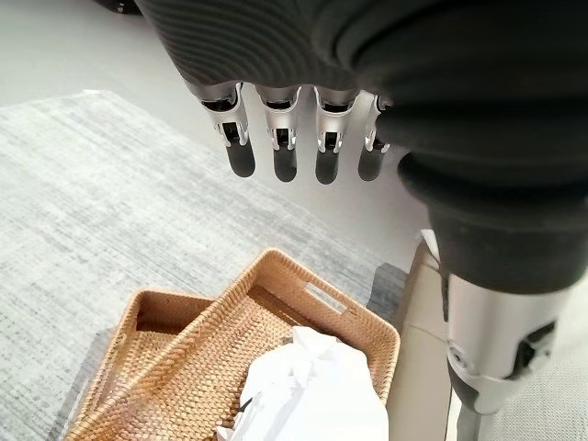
Comparing the surface at <374, 380> and the surface at <131, 186>, the more distant object is the surface at <131, 186>.
Comparing the surface at <392, 379> and the surface at <232, 24>, the more distant object is the surface at <392, 379>.
Comparing the surface at <61, 47> and the surface at <488, 391>, the more distant object is the surface at <61, 47>.
In camera coordinates, the surface at <23, 42> has a depth of 112 cm.
